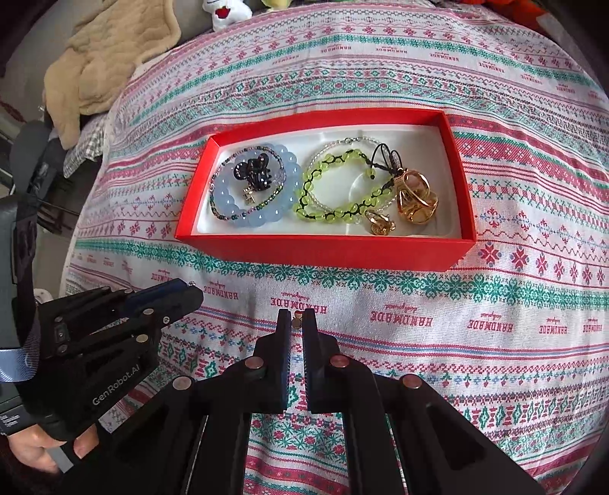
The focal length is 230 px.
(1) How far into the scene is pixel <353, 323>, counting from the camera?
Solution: 0.150 m.
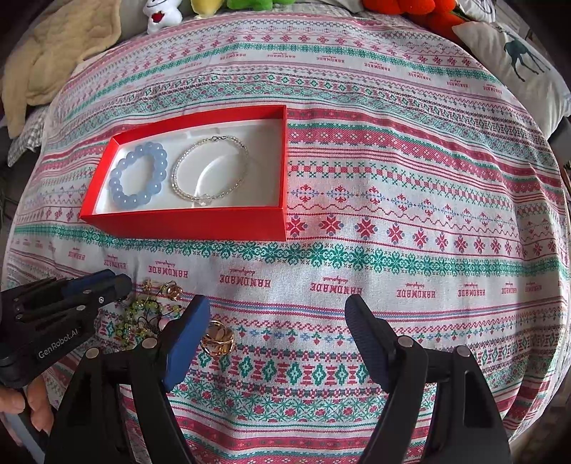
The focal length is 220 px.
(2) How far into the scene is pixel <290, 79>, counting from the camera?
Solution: 0.222 m.
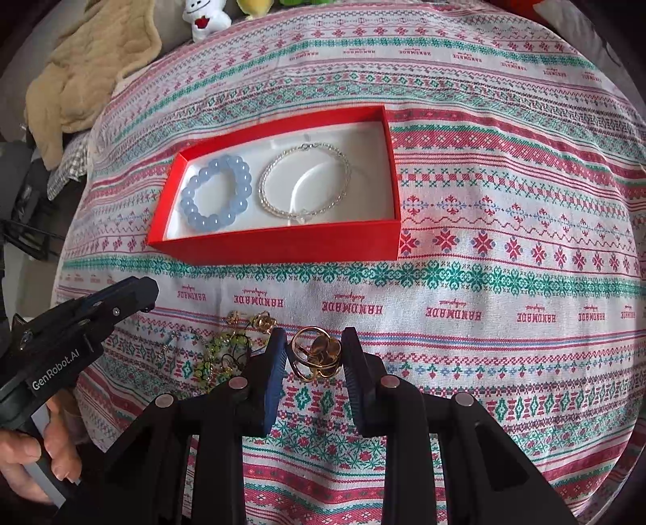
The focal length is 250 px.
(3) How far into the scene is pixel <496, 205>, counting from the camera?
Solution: 0.147 m.
